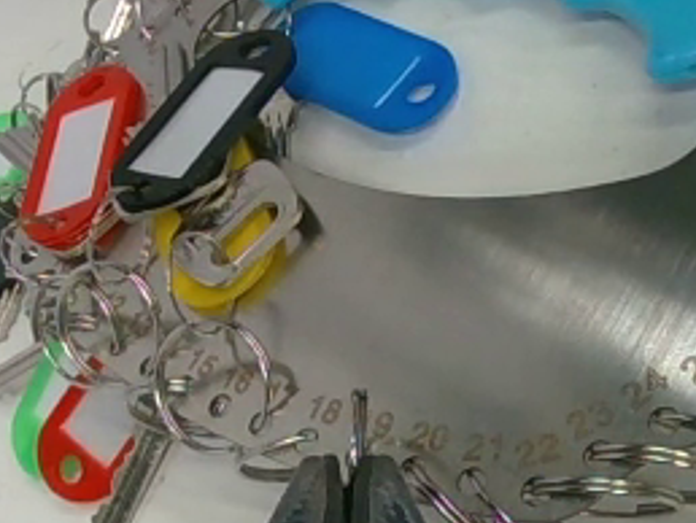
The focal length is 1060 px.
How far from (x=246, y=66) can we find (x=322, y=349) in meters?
0.06

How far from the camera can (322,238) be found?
19.7 cm

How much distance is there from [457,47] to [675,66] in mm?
47

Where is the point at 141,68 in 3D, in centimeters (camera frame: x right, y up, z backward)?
(-4.5, 4.1, -23.3)

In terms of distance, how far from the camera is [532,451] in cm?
16.3

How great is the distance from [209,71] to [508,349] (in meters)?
0.08

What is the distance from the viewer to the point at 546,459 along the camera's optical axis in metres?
0.16

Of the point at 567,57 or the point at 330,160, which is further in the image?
the point at 330,160

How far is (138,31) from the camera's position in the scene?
245 mm

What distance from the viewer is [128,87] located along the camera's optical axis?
0.727 feet

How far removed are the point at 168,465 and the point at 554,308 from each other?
0.09m

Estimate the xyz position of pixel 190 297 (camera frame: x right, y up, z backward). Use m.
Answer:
(-0.029, -0.007, -0.196)

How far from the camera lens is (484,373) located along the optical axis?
0.17m

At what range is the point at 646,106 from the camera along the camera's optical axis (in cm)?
18.0

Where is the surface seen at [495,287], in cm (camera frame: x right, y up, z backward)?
(2.5, -0.4, -17.6)

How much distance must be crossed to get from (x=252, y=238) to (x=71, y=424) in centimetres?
6.7

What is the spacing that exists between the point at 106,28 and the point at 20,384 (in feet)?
0.29

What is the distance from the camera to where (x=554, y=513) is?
0.16 meters

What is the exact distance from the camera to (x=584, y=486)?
0.515 feet
